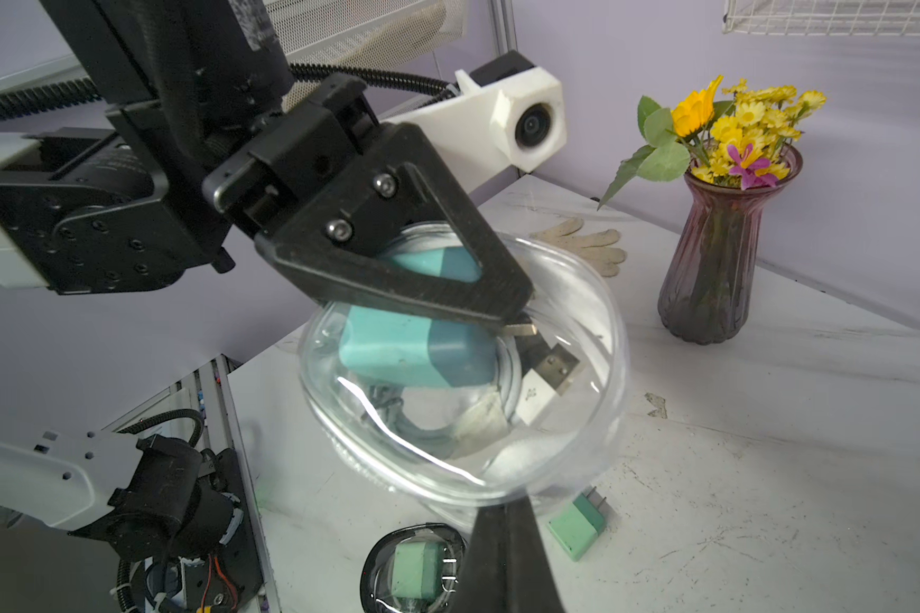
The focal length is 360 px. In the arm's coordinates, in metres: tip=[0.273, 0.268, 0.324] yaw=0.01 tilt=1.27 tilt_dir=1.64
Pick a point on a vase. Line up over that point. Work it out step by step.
Vase: at (709, 275)
Spot straight below the gripper: below the image
Error right in the image ≈ 0.203 m
Error up in the image ≈ 0.281 m
Image right, in the arm's axes = (cos(yaw), sin(yaw)) = (cos(0.01), sin(0.01)) = (1.000, 0.010)
Image up, in the arm's axes = (-sin(yaw), cos(yaw)) = (-0.010, 1.000)
Move = error right × image right + error up × image up = 0.203 × (1.000, 0.010) + 0.281 × (-0.010, 1.000) = (0.200, 0.283) m
Target = tip + move = (0.273, 0.268) + (0.200, 0.283) = (0.473, 0.551) m
Distance to move = √(0.200² + 0.283²) = 0.347 m
Lined up already (within 0.02 m)? 0.347 ≥ 0.02, so no
